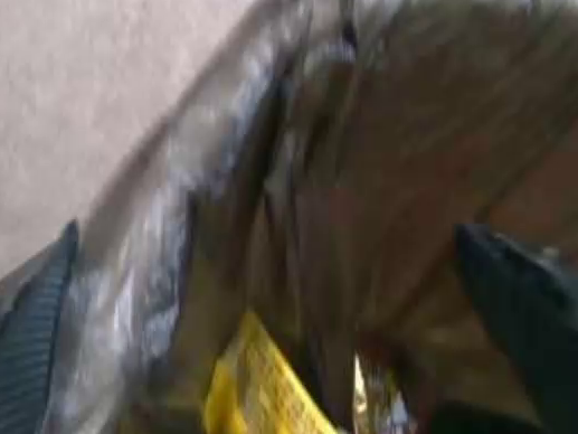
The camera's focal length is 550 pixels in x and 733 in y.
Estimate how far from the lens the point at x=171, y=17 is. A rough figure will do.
Approximately 0.45 m.
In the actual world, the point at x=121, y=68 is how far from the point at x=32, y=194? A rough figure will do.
Approximately 0.10 m.
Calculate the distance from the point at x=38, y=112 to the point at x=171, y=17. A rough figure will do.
Approximately 0.13 m.
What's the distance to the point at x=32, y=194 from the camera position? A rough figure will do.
Approximately 0.38 m.
